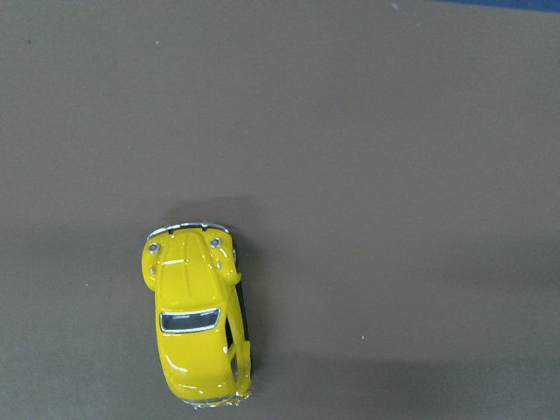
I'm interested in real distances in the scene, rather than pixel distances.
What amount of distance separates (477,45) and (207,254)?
0.543 ft

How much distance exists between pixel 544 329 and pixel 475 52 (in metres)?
0.171

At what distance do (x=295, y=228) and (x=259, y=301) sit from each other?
0.050 metres

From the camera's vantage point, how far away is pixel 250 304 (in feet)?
0.780

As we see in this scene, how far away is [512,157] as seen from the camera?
0.693ft

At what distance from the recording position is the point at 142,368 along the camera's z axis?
9.86 inches

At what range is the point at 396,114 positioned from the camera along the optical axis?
0.667 ft

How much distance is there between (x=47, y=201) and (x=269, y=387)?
17.0 centimetres

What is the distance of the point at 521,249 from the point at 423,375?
0.320 feet

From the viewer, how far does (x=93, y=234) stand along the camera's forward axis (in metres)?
0.222

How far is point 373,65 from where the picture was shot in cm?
19.6

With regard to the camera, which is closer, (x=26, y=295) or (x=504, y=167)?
(x=504, y=167)

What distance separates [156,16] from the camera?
18.8 cm

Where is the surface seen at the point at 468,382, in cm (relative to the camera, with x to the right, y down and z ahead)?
(12.0, 10.9, 25.8)

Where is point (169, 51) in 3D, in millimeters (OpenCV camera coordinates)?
(-53, -76, 193)

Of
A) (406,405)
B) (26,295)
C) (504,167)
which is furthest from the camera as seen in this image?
(406,405)

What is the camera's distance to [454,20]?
0.623 feet

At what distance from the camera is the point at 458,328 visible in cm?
24.4

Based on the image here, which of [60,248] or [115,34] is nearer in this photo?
[115,34]

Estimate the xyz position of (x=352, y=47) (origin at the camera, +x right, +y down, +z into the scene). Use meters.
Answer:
(0.034, -0.078, 0.193)

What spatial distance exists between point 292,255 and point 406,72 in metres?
0.111

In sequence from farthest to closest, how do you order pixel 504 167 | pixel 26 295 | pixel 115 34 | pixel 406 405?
pixel 406 405
pixel 26 295
pixel 504 167
pixel 115 34

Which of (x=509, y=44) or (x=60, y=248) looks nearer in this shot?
(x=509, y=44)
